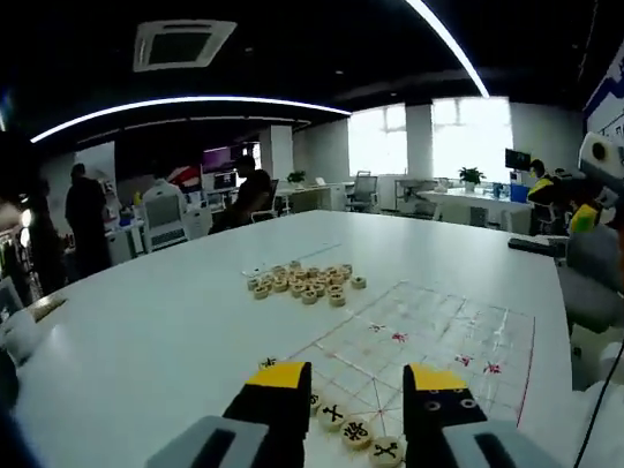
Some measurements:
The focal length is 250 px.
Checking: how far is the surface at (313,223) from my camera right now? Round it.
I'd say 1.0 metres.
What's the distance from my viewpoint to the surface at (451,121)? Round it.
Roughly 3.9 metres from the viewpoint.
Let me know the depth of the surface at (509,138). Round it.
Looks like 3.1 metres.
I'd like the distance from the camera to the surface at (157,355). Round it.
The depth is 0.3 metres.
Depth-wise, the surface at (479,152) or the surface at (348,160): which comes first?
The surface at (479,152) is closest.
